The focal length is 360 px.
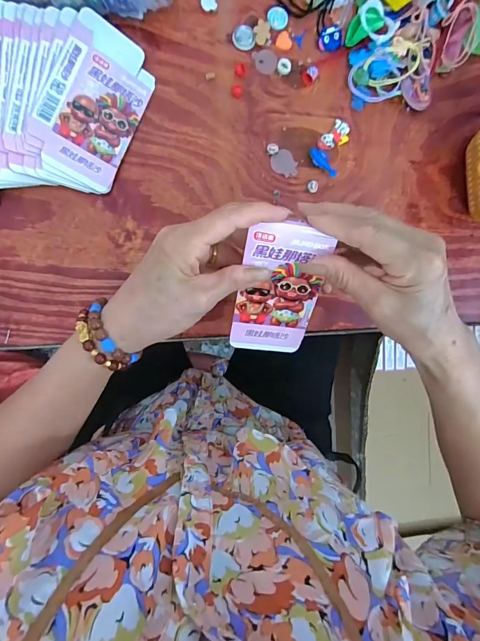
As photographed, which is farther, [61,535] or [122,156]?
[122,156]

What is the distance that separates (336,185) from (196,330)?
0.23 meters

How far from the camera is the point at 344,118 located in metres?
0.39

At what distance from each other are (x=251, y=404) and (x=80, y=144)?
346 millimetres

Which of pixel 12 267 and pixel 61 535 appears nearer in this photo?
pixel 61 535

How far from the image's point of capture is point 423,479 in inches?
20.30

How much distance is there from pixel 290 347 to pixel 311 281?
2.93 inches

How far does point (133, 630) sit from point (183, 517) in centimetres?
6.4

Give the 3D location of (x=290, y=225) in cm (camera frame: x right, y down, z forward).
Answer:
(3.7, -6.8, 25.3)

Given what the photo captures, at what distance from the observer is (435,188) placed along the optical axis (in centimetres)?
41.4

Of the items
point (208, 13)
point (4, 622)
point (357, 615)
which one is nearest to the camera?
point (4, 622)

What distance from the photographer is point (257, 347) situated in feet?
1.07

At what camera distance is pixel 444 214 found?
1.369 feet

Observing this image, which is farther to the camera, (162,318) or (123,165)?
(123,165)

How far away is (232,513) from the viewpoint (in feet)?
0.80

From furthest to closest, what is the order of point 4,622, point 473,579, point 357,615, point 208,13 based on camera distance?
point 208,13, point 473,579, point 357,615, point 4,622

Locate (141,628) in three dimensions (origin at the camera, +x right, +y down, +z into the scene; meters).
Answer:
(-0.047, 0.146, 0.174)

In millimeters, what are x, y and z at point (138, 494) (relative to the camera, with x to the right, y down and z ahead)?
(-68, 115, 240)

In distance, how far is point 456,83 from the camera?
0.40 metres

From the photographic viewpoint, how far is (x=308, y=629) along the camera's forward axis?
180mm

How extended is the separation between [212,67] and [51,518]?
422mm

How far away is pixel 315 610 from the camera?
0.623 feet

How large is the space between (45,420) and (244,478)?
0.517 ft
